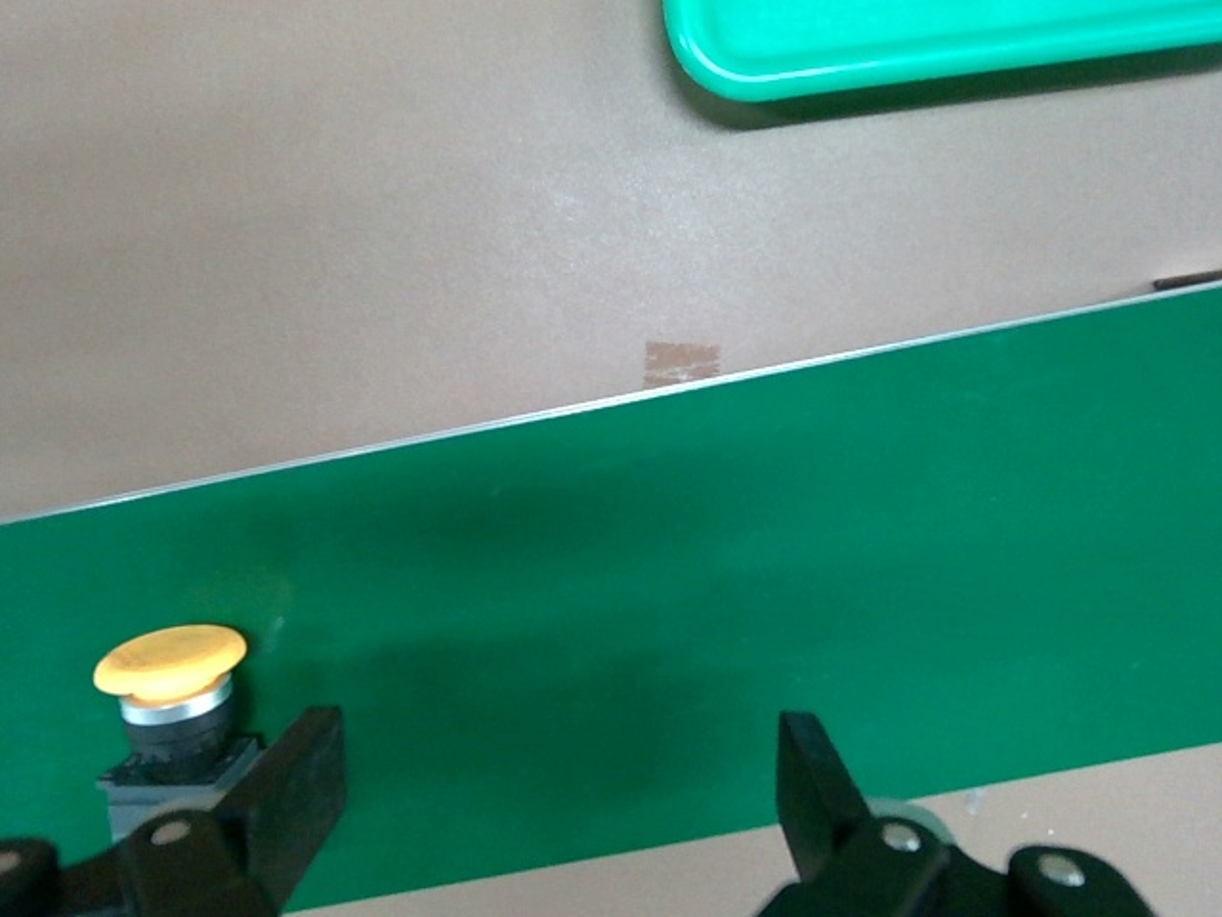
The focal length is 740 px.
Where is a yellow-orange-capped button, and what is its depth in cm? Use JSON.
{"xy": [163, 667], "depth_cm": 21.7}
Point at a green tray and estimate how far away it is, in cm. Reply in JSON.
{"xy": [749, 48], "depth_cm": 27.3}
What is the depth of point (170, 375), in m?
0.291
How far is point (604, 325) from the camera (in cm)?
29.1
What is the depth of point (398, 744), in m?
0.239
